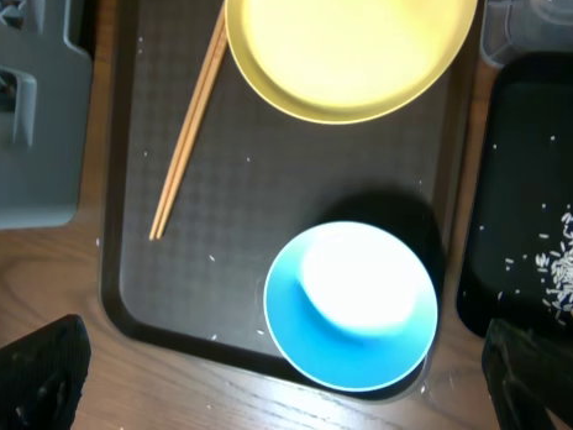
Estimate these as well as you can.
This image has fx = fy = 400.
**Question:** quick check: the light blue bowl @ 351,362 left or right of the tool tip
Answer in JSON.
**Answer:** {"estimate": "right"}

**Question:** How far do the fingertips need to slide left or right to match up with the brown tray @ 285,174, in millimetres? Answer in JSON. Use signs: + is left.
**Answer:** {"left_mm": -3}

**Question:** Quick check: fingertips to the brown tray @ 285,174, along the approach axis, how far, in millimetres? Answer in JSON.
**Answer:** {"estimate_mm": 243}

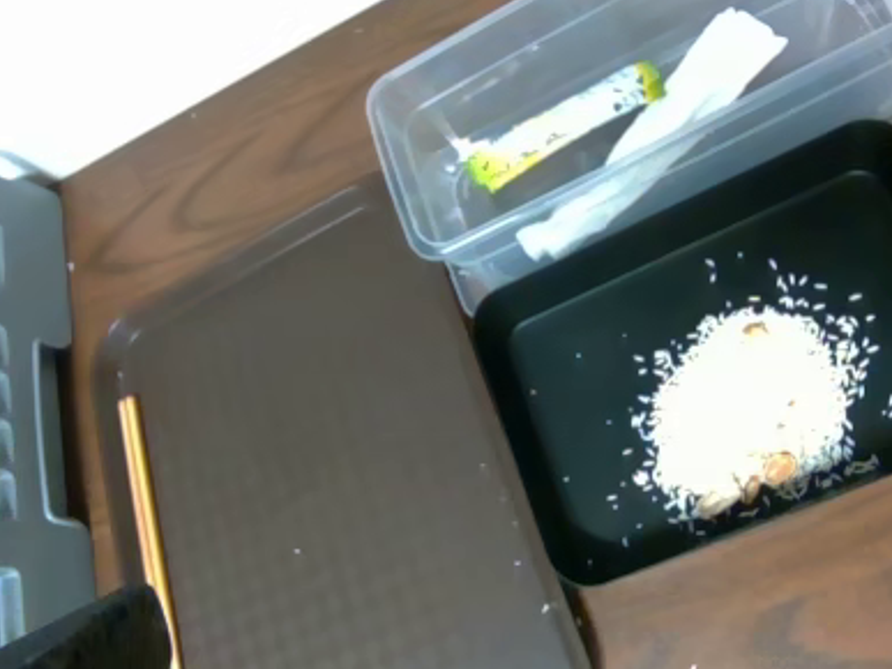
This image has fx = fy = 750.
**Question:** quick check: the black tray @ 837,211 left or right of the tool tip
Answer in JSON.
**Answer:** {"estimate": "right"}

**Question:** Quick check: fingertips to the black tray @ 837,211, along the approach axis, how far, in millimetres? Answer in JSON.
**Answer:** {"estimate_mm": 376}

